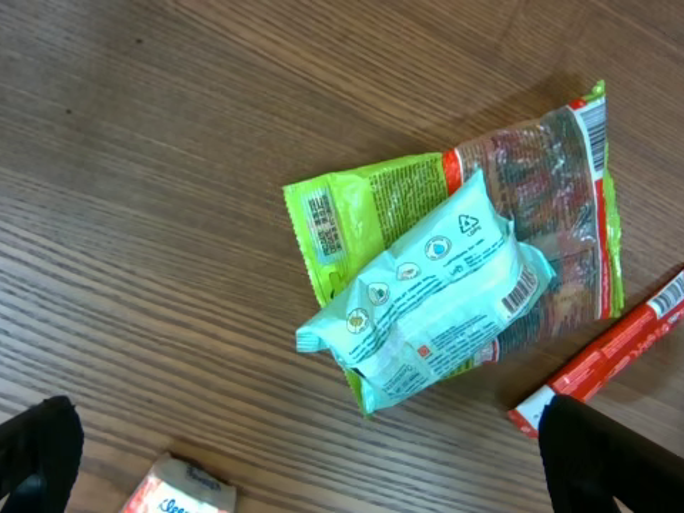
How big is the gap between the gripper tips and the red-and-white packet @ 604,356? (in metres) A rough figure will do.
0.27
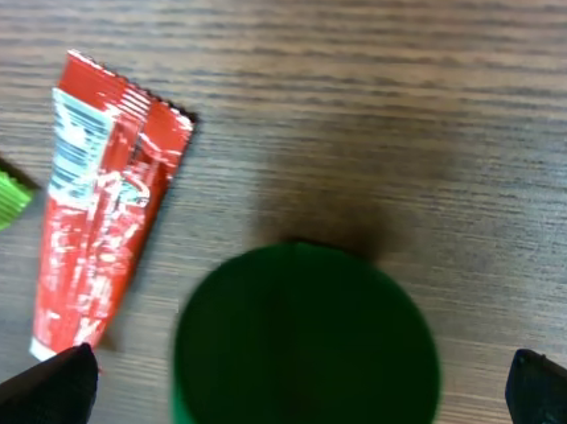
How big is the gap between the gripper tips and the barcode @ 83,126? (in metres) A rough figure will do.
0.08
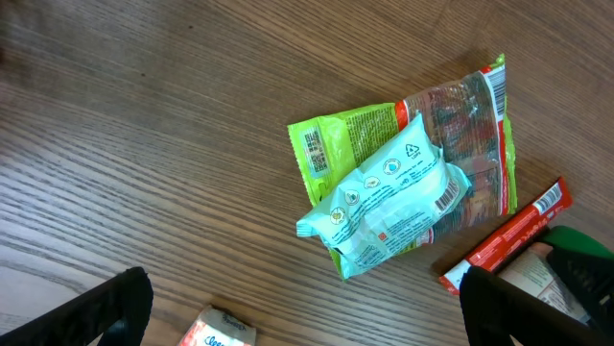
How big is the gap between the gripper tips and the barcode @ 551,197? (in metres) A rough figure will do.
0.31
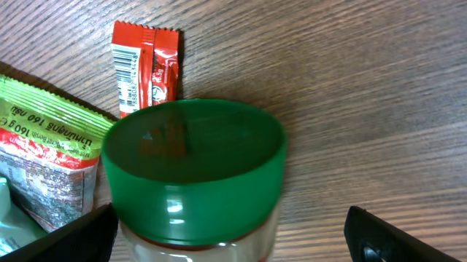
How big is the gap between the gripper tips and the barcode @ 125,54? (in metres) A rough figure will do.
0.09
